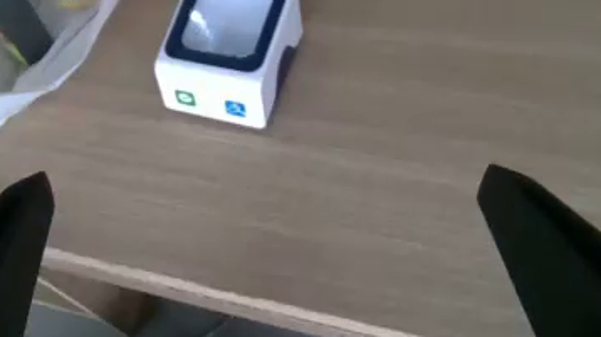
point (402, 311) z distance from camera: 16 inches
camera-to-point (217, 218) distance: 17 inches
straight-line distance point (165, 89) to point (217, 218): 5 inches
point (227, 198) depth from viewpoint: 17 inches
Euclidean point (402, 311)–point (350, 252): 2 inches
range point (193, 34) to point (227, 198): 5 inches
